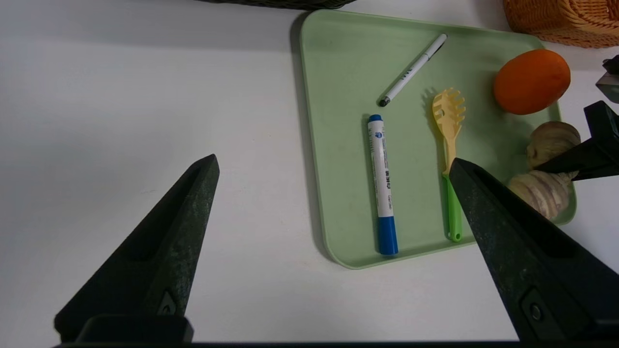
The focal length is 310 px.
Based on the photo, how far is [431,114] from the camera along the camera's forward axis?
1.219 feet

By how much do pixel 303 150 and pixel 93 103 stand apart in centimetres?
18.4

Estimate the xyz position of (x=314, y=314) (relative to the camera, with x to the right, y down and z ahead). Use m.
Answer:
(0.005, 0.130, 0.293)

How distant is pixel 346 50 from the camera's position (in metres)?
0.340

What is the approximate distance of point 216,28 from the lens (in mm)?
297

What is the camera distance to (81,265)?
236mm

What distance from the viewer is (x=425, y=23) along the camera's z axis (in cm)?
37.7

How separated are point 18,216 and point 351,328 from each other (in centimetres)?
29.2

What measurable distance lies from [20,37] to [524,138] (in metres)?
0.554

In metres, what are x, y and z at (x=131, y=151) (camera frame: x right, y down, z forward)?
(-0.148, -0.020, 0.258)

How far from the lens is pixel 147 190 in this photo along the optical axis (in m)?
0.258

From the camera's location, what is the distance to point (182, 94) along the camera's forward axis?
0.278 metres

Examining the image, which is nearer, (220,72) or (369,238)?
(220,72)

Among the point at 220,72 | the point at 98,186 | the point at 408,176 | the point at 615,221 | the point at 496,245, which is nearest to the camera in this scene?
the point at 496,245

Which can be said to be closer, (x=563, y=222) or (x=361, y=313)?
(x=361, y=313)

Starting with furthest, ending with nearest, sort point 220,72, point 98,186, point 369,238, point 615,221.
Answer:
1. point 615,221
2. point 369,238
3. point 220,72
4. point 98,186

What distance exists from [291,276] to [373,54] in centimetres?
25.6

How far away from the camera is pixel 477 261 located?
0.368m

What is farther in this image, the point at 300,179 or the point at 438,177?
the point at 438,177

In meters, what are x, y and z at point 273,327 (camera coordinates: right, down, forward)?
(-0.031, 0.136, 0.278)

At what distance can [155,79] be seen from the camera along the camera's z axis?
272 mm

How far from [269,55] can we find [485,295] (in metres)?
0.365

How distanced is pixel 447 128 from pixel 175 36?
30.2cm
